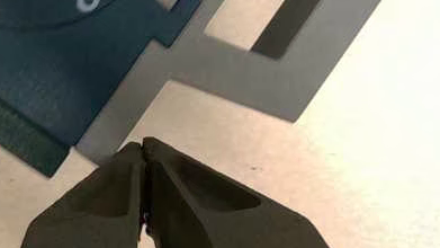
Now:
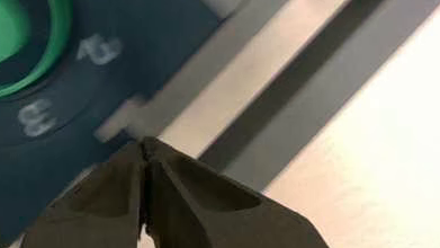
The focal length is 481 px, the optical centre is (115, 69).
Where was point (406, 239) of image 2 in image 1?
[391, 228]
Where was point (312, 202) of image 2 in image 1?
[292, 193]
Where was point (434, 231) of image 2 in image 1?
[419, 218]
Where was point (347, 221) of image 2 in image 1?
[329, 212]
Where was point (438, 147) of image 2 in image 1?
[417, 130]
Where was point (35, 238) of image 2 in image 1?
on the gripper
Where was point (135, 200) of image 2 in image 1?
on the gripper
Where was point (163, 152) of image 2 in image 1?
on the gripper
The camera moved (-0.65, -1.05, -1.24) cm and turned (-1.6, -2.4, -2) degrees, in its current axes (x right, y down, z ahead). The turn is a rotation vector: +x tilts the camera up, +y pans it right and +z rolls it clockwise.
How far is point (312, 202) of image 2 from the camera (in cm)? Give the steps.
Same point in image 1: (292, 193)
Lens distortion: small
With the camera's turn undone = (292, 193) rotated by (1.6, 2.4, 2) degrees = (310, 187)
Shift in y = 187 - 202 = -15 px
Pixels from centre = 187 - 69 = 118 px
Depth = (focal length * move down - pixels from centre * move ahead) / shift = (481 * (-1.05) - 118 * (-1.24)) / (-15) = (-505.05 - (-146.32)) / (-15) = -358.73 / (-15) = 23.9 cm
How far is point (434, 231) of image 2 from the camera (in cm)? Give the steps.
Same point in image 1: (419, 218)
Lens distortion: small
With the camera's turn undone = (419, 218) rotated by (1.6, 2.4, 2) degrees = (440, 218)
Shift in y = 218 - 231 = -13 px
Pixels from centre = 218 - 69 = 149 px
Depth = (focal length * move down - pixels from centre * move ahead) / shift = (481 * (-1.05) - 149 * (-1.24)) / (-13) = (-505.05 - (-184.76)) / (-13) = -320.29 / (-13) = 24.6 cm
